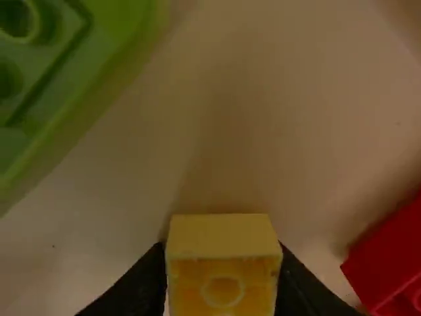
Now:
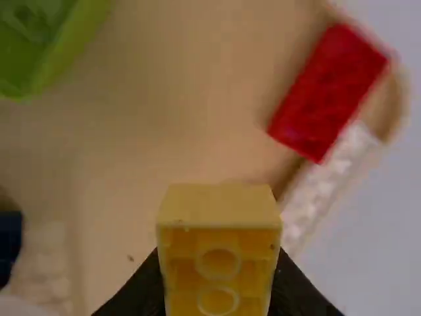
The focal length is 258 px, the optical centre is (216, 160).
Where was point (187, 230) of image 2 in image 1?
moved
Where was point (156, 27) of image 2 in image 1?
[202, 122]
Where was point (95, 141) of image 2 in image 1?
[93, 245]
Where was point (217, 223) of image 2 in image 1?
moved
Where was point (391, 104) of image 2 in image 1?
out of view
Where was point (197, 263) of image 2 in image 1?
moved
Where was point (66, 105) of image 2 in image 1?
[61, 200]
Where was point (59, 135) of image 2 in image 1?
[46, 232]
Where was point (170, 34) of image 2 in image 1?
[219, 132]
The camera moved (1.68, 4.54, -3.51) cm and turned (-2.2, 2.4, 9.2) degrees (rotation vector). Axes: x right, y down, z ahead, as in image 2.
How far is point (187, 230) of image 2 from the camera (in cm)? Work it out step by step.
In image 1: it moved, so can't triangulate
Depth ≈ 6.3 cm
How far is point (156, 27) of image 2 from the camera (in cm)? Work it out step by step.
In image 1: (202, 122)
Lens distortion: small
Without the rotation = (202, 122) rotated by (2.2, -2.4, -9.2) degrees = (184, 115)
Disparity in y = 115 − 27 = 88 px
Pixels from centre = 115 − 160 = -45 px
Depth = (focal length × move down − pixels from centre × move ahead) ÷ disparity = (258 × 4.54 − (-45) × (-3.51)) ÷ 88 = (1171.32 − 157.95) ÷ 88 = 1013.37 ÷ 88 = 11.5 cm
